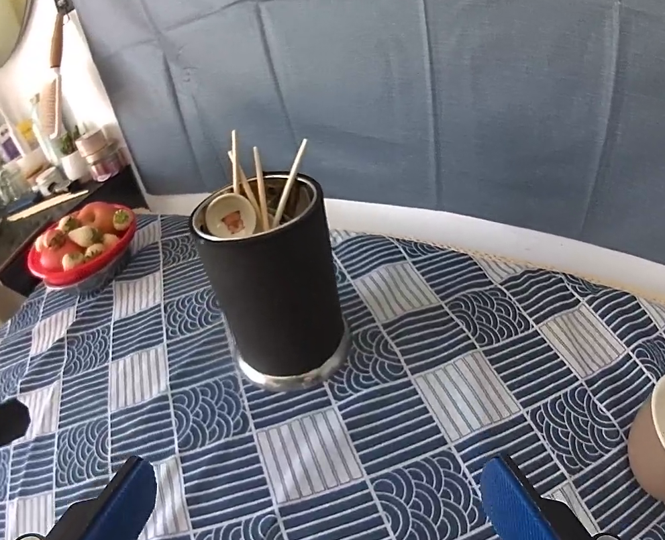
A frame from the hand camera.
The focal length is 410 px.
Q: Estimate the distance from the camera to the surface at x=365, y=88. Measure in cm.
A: 48 cm
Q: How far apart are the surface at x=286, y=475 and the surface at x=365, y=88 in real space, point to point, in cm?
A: 44 cm
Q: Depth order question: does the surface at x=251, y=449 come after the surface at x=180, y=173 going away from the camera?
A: nope
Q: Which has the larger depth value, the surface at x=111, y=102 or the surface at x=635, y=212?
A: the surface at x=111, y=102
